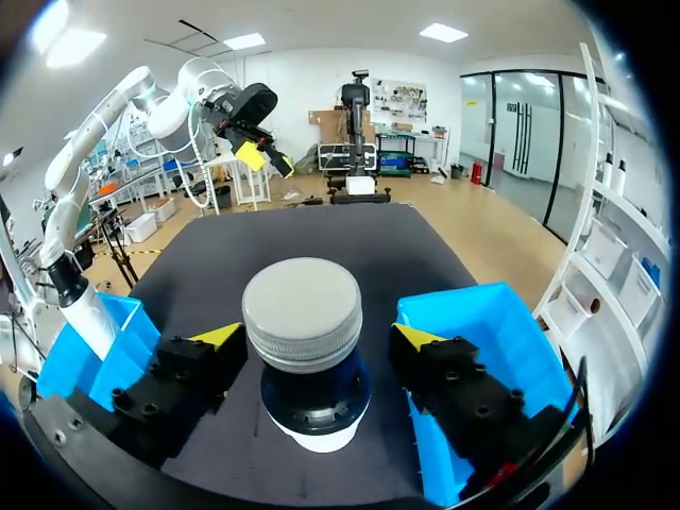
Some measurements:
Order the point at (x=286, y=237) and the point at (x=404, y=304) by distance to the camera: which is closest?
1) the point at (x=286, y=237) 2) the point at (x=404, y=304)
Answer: 2
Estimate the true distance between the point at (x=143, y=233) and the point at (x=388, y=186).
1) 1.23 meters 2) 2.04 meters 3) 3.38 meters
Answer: 3
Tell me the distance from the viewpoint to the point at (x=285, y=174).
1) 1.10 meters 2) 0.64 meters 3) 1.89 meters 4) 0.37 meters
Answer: 4
